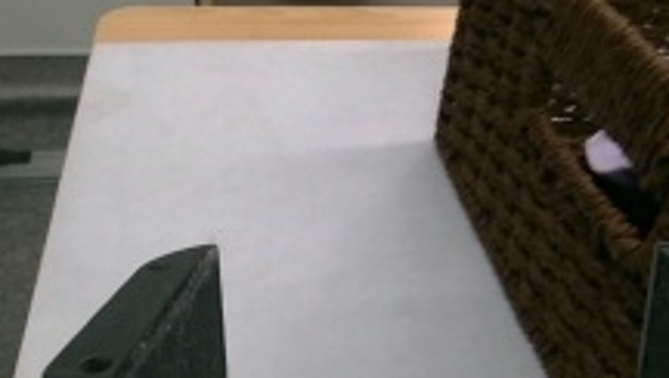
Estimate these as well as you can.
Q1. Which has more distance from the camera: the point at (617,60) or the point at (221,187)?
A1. The point at (221,187)

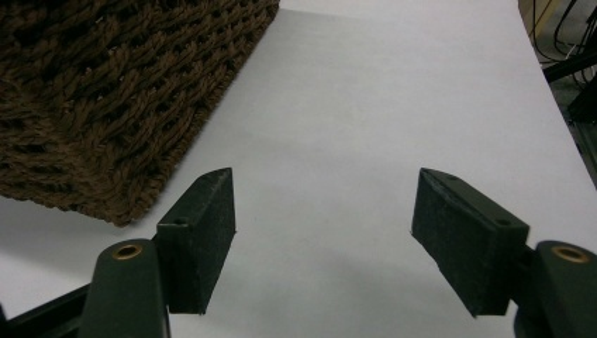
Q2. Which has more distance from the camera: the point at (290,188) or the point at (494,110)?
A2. The point at (494,110)

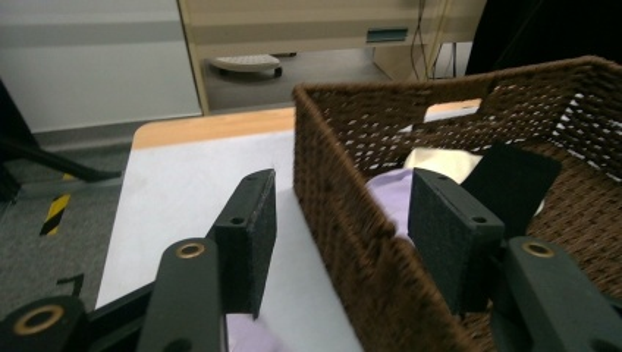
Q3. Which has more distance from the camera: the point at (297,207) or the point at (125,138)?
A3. The point at (125,138)

